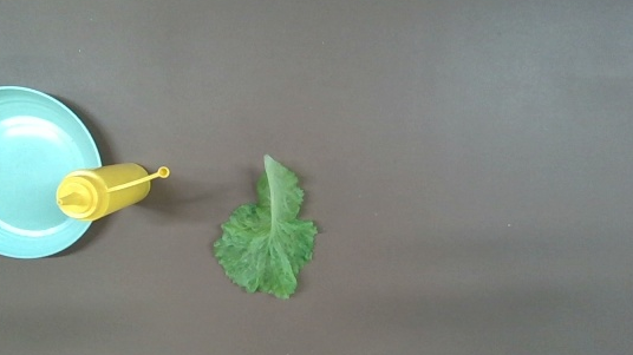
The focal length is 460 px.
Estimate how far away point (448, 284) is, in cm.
56.7
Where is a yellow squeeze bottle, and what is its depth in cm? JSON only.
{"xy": [91, 192], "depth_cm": 40.0}
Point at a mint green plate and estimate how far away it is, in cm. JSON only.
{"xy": [10, 142], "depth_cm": 53.4}
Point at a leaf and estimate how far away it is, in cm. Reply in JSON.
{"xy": [263, 248], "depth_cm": 55.0}
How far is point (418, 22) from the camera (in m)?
0.508
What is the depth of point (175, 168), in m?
0.545
